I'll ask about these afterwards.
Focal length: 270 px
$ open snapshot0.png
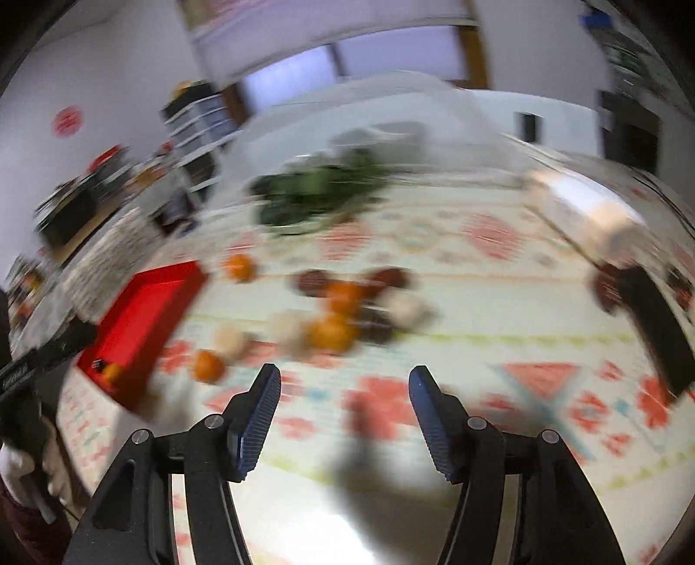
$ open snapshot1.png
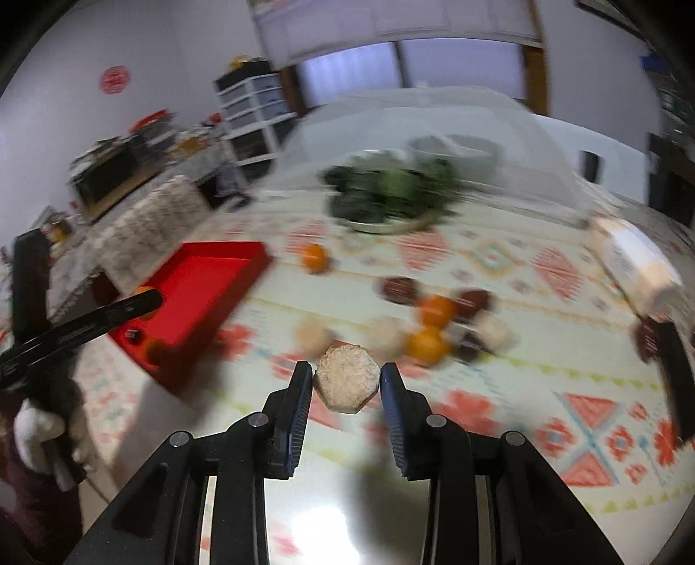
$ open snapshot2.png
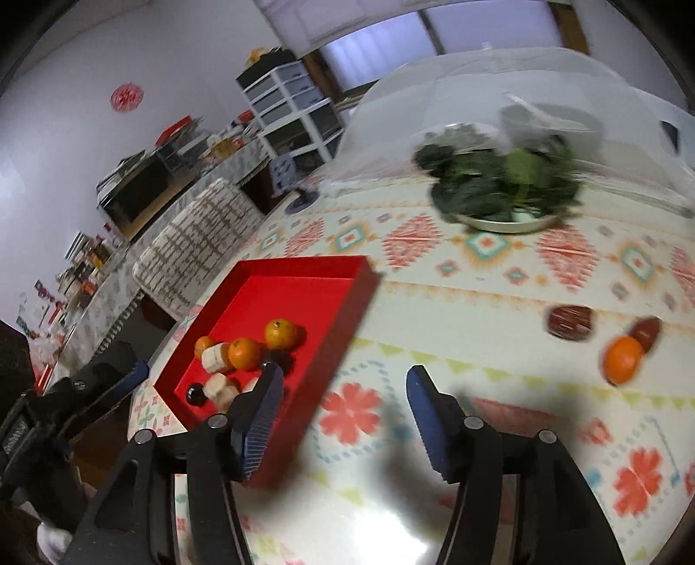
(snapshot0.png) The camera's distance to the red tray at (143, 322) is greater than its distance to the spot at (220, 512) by 30.7 centimetres.
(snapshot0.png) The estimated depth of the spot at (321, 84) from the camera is 117.1 centimetres.
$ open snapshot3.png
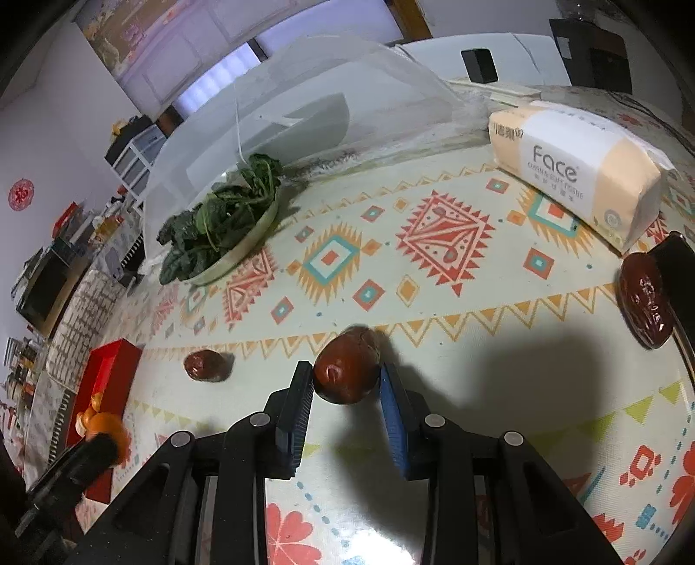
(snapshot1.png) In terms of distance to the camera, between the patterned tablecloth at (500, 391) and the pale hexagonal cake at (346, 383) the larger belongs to the patterned tablecloth.
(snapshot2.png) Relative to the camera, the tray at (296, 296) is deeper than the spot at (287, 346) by 6.8 centimetres.
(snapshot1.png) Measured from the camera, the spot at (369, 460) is 17.1 centimetres away.
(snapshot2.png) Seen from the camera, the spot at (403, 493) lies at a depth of 14.1 centimetres.
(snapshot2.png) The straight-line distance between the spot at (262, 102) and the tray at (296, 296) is 144.5 centimetres.
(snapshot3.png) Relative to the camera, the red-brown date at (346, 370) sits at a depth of 10.8 centimetres.
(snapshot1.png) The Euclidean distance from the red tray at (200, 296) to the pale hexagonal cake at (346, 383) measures 33.0 centimetres.
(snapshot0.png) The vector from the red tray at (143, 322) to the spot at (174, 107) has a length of 152.6 centimetres.
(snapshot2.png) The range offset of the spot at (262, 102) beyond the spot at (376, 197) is 74.3 centimetres.
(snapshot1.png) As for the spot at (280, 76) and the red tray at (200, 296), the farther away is the spot at (280, 76).
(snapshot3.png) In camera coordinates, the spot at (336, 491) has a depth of 10.9 centimetres.
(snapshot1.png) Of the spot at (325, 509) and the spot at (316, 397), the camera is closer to the spot at (325, 509).
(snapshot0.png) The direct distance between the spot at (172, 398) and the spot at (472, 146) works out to 52.6 centimetres.
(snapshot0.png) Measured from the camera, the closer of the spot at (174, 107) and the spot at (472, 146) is the spot at (472, 146).
